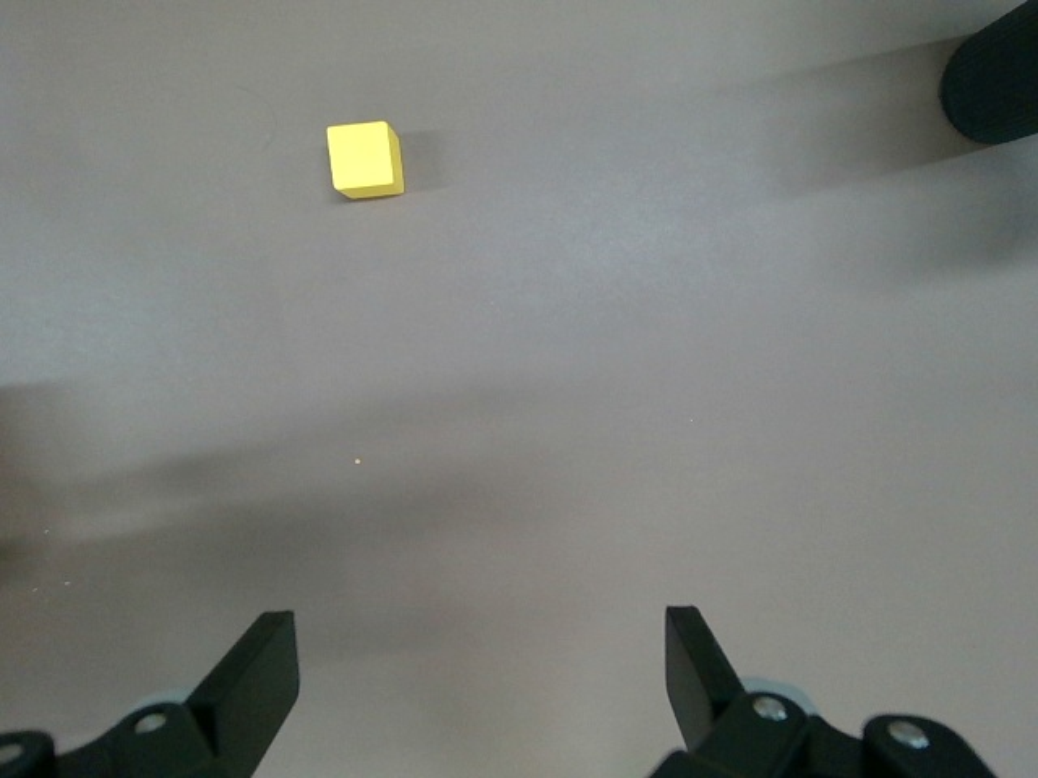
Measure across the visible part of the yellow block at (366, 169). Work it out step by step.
True span: about 5.6 cm
Edge pixels: (361, 124), (370, 196)
Span in the image = sqrt((370 - 361)^2 + (196 - 124)^2) = 73 px
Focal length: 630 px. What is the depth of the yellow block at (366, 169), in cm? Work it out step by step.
Distance from the camera = focal length * true span / span in the image = 630 * 5.6 / 73 = 48.3 cm
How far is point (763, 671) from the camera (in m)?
0.614
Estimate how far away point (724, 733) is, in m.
0.101
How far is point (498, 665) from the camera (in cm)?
61.6
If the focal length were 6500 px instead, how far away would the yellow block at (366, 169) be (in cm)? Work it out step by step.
Distance from the camera = focal length * true span / span in the image = 6500 * 5.6 / 73 = 498.6 cm
